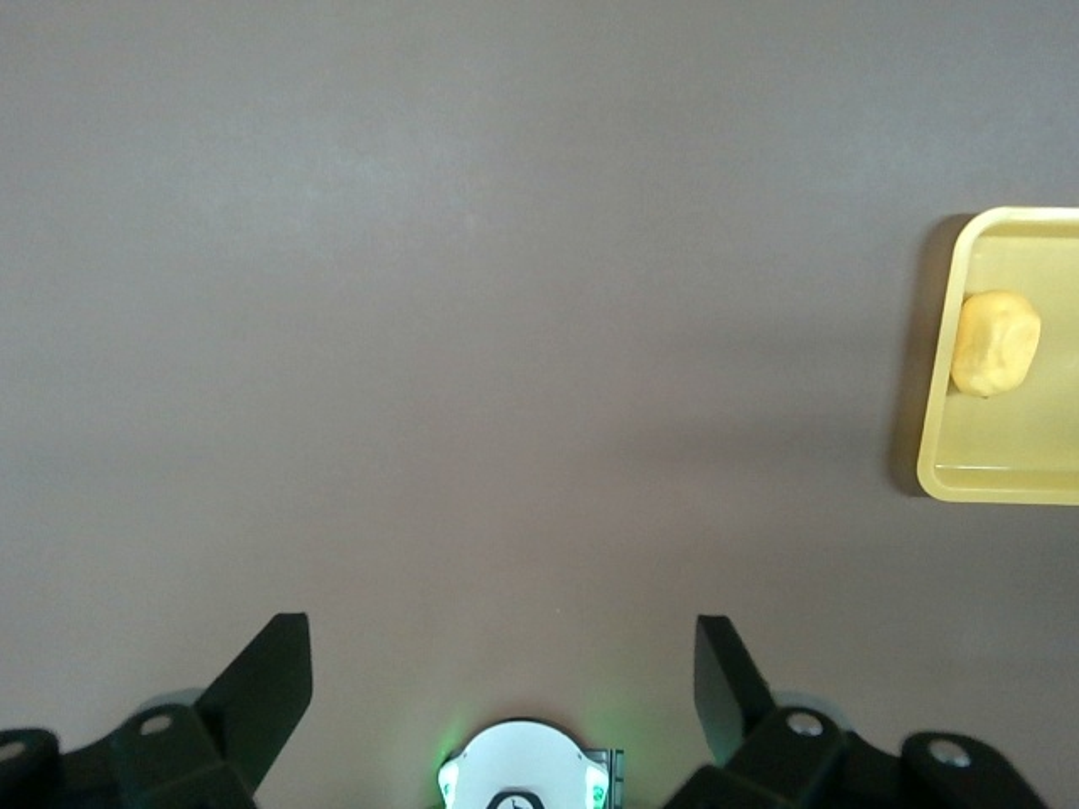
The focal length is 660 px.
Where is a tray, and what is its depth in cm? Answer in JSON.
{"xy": [1005, 447], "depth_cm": 61.2}
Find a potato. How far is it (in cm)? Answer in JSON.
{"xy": [998, 332], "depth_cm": 54.5}
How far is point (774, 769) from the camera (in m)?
0.093
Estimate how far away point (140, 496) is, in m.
0.665
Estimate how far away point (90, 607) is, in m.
0.701
